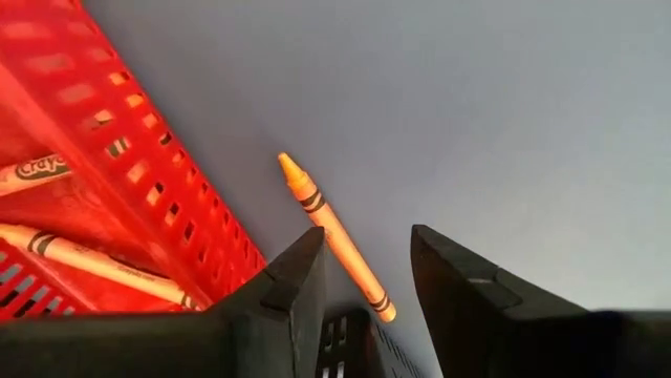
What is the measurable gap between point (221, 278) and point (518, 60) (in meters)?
0.112

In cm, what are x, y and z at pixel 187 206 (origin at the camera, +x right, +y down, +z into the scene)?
(-4.4, 0.5, 10.1)

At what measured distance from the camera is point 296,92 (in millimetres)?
108

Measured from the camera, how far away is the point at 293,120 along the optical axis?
112mm

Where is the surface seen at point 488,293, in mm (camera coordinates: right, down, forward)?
(28, 19, 63)

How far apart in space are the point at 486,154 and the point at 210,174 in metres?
0.098

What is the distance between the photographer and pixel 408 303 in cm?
15.4

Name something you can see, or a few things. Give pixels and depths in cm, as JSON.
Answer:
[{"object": "red basket", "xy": [115, 180], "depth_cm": 7.7}]

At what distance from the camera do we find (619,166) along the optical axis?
0.119 meters

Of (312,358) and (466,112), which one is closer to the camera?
(312,358)

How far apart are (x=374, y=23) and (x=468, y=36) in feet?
0.090

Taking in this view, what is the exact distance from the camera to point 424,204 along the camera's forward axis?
0.420 feet

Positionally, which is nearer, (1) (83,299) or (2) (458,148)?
(2) (458,148)

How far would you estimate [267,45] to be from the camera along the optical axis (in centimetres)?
10.1

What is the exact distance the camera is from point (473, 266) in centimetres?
7.5

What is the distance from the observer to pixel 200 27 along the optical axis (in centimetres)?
9.9

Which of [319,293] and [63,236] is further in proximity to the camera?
[63,236]

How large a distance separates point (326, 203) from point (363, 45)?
5.6 cm
